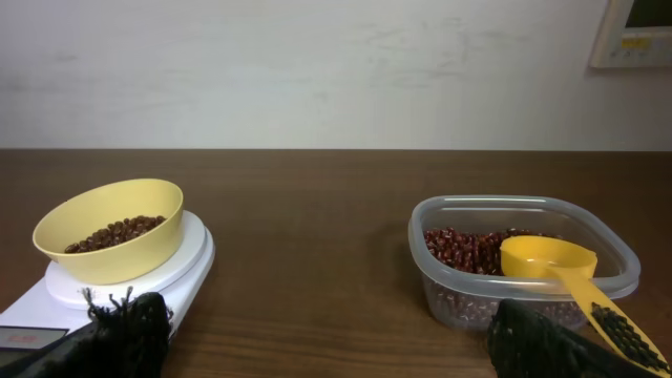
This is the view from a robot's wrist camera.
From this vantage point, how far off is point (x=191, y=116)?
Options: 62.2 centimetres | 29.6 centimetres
62.2 centimetres
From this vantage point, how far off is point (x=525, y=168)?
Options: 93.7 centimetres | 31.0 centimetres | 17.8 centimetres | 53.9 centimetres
53.9 centimetres
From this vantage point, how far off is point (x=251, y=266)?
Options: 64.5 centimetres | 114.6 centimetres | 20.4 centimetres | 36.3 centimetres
36.3 centimetres
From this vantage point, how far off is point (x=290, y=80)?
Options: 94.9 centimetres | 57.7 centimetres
57.7 centimetres
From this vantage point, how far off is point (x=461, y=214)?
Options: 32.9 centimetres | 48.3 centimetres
32.9 centimetres
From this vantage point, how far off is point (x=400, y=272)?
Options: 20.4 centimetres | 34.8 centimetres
34.8 centimetres
